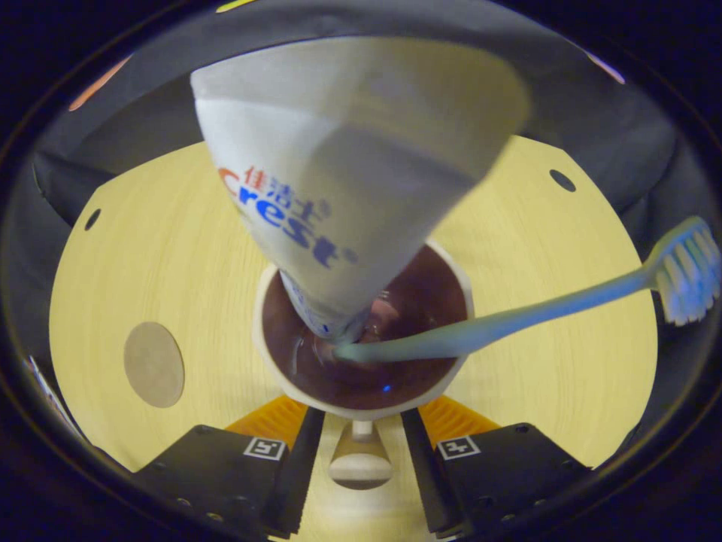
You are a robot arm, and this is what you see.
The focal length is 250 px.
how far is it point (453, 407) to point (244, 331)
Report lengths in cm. Straight line: 15.8 centimetres.
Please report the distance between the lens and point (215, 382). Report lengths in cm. Looks like 14.8 centimetres.
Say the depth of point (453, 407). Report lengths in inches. 3.8 inches or so.
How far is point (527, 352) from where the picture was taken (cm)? That's 16.1 centimetres.
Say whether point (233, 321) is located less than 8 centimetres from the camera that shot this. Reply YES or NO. NO
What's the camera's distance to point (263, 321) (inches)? Somewhere near 3.0 inches.
